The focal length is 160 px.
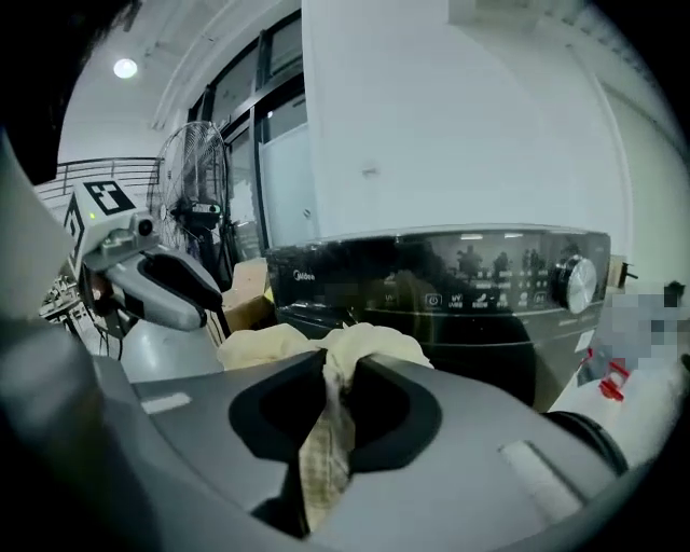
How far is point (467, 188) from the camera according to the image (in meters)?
0.644

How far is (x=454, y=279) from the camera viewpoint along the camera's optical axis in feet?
0.519

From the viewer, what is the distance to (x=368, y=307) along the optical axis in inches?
8.39

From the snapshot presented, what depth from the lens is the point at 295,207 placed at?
56.71 inches

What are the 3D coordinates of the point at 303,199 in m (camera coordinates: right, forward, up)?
(-0.362, 1.387, 0.643)

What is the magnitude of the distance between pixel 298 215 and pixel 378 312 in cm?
145.5

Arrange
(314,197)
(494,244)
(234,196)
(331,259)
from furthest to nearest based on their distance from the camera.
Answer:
(234,196), (314,197), (331,259), (494,244)

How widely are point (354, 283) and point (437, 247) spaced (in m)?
0.111

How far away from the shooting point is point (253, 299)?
1052 mm

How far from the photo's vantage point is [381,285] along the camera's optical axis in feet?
0.649

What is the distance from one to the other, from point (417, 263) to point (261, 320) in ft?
3.977

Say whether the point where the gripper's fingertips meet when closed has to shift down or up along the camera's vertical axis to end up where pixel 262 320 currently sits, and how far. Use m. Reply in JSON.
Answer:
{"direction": "down", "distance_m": 0.320}

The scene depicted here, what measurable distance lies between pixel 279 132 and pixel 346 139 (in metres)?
1.125

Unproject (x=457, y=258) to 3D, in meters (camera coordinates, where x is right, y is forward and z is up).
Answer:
(0.123, 0.153, 0.013)

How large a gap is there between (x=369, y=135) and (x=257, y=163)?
4.334 ft

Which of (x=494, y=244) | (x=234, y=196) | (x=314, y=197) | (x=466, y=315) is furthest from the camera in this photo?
(x=234, y=196)

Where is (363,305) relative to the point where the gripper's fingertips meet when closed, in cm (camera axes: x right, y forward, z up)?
(3.5, 10.9, 0.6)

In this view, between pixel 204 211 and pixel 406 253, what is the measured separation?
0.812 metres

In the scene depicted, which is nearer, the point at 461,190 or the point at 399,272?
the point at 399,272

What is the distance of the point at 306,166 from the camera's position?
1.276 m

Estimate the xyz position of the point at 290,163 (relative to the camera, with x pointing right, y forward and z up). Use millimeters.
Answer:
(-498, 1333, 1015)

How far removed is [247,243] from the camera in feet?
6.084

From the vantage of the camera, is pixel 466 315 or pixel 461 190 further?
pixel 461 190

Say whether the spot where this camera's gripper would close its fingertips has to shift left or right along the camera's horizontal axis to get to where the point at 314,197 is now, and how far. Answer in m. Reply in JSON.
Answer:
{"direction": "left", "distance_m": 0.246}

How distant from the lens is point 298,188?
4.505 feet

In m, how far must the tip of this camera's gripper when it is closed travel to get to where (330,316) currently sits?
0.143
